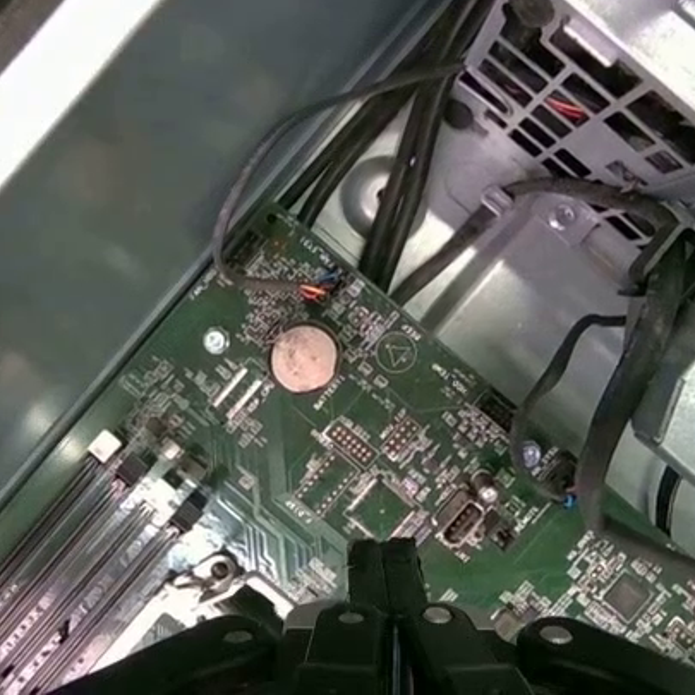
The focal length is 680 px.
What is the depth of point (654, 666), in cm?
8.9
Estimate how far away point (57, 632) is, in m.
0.208
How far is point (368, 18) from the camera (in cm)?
16.1
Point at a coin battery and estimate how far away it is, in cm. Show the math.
Location: (306, 359)
Edge pixels: (303, 325), (303, 393)
Span in the image = 393 − 325 = 68 px
Physical span ≈ 2.0 cm
Distance from the camera = focal length × physical span ÷ span in the image = 680 × 2.0 ÷ 68 = 20.0 cm
